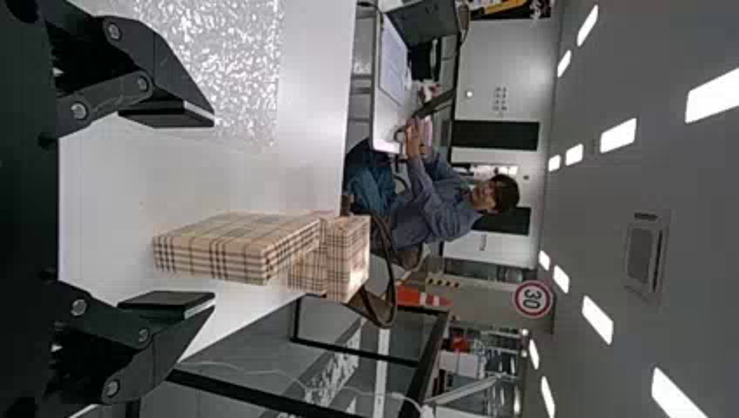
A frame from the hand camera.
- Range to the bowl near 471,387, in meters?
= No bowl in this image
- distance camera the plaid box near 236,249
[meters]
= 0.29
